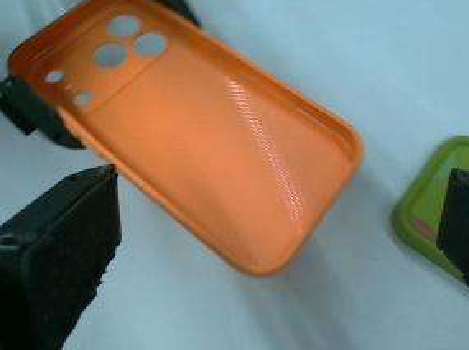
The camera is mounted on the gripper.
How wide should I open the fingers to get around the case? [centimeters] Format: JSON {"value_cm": 7.6}
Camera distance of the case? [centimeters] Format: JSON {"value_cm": 15.8}
